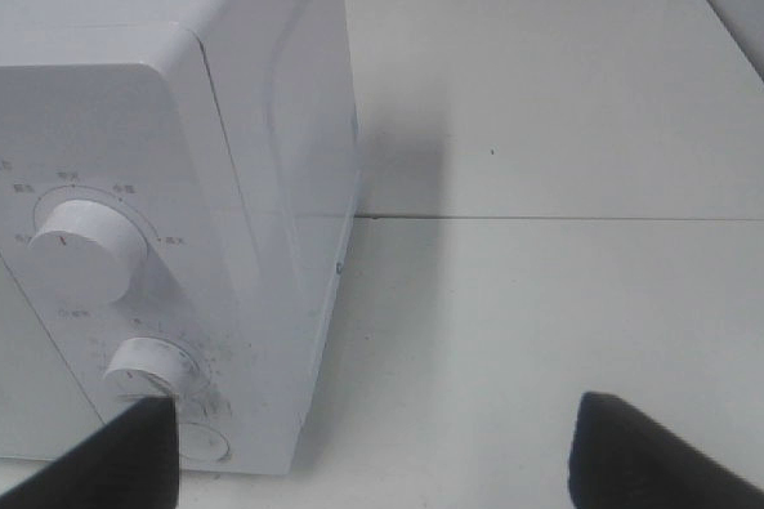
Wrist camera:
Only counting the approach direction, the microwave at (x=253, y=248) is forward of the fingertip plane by 165 millimetres.
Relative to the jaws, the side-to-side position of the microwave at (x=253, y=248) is 50 millimetres left.
